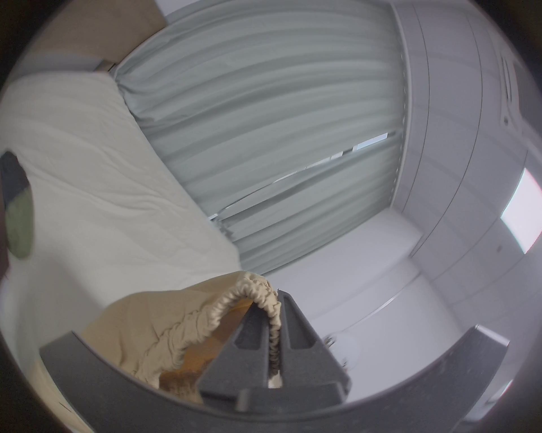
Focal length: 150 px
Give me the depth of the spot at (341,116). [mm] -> 1048
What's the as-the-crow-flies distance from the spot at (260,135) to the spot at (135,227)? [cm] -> 96.8
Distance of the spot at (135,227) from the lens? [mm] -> 461
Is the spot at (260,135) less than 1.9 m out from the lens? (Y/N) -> Y
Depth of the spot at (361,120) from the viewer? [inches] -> 44.0
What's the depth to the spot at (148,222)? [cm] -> 54.4
